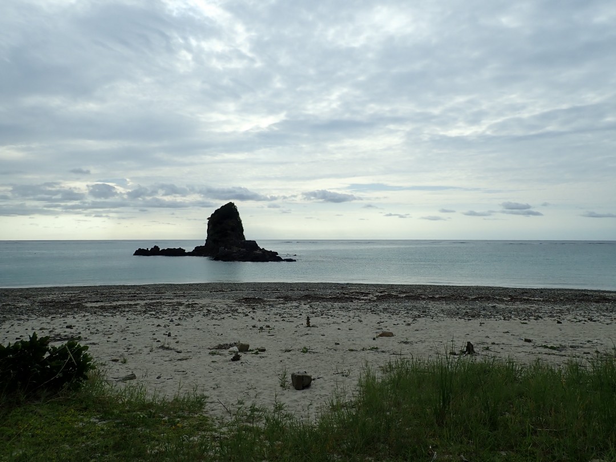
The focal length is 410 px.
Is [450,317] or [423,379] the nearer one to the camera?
[423,379]

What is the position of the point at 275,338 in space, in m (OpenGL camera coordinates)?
(-1.07, -3.49, -13.34)

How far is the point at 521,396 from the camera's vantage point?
6.22 meters

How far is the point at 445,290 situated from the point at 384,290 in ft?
16.4

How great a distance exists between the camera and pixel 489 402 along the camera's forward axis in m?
5.71

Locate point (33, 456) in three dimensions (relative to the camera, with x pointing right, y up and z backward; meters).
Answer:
(-3.16, -2.59, -4.73)

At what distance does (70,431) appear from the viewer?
5.45 m

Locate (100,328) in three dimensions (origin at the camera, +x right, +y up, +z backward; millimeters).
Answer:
(-7729, -3615, -15258)

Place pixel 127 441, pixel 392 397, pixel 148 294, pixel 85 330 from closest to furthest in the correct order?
pixel 127 441, pixel 392 397, pixel 85 330, pixel 148 294

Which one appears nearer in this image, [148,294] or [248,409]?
[248,409]

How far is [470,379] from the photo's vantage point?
665 cm

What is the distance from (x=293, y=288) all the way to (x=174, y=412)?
92.5 feet

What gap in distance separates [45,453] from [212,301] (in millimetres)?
20187

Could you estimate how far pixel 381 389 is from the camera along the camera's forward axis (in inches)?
266

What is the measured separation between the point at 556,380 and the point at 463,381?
1.48 meters

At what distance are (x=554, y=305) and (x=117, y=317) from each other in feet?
75.0

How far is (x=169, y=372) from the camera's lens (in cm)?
932

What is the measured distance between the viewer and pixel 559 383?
630cm

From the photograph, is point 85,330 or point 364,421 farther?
point 85,330

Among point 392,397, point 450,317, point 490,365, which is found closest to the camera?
point 392,397

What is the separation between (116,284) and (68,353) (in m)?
36.5

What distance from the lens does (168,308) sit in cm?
2114

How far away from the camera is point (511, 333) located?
1397 centimetres
